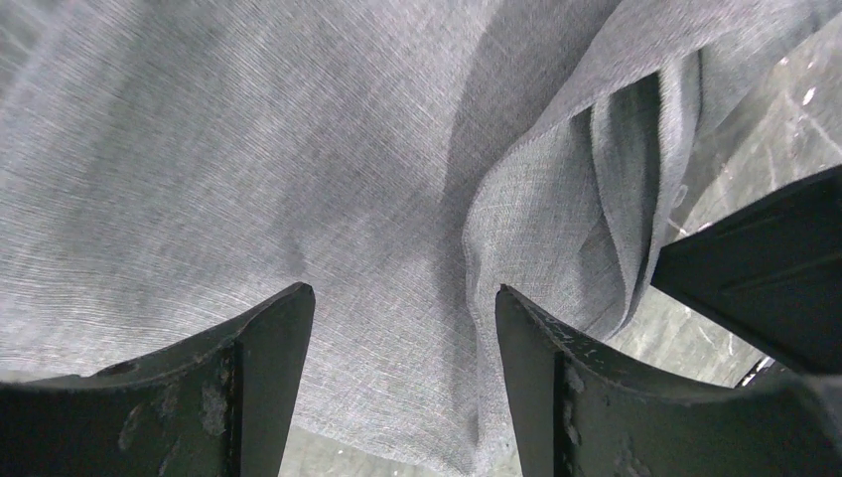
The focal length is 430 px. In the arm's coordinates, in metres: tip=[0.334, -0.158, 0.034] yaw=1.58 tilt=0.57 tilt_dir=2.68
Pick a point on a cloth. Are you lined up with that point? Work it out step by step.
Cloth: at (407, 153)
Spot straight below the gripper: (386, 260)
Offset right in the image ≈ 0.006 m
Offset up in the image ≈ 0.044 m
Image right, in the arm's axes = (cos(yaw), sin(yaw)) = (cos(1.58), sin(1.58)) = (-0.009, 1.000)
Image up, in the arm's axes = (-sin(yaw), cos(yaw)) = (-1.000, -0.009)
Move = offset right × image right + offset up × image up = 0.006 × (-0.009, 1.000) + 0.044 × (-1.000, -0.009) = (-0.044, 0.006) m
Target = tip + move = (0.334, -0.158) + (-0.044, 0.006) = (0.290, -0.152) m
Distance to move = √((-0.044)² + 0.006²) = 0.044 m
Lined up (within 0.02 m)? 0.044 ≥ 0.02, so no
